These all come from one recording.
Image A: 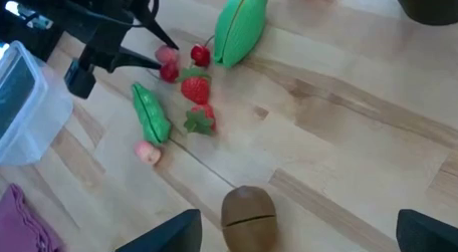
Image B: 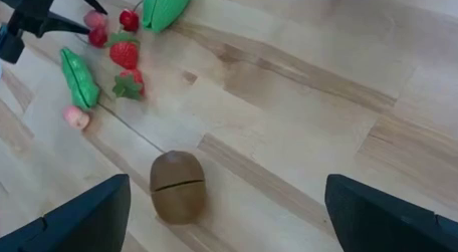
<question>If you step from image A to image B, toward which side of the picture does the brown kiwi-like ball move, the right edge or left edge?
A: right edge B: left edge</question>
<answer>B</answer>
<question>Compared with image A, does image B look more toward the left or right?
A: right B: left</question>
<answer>A</answer>
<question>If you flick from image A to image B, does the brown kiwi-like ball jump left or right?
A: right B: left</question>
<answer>B</answer>
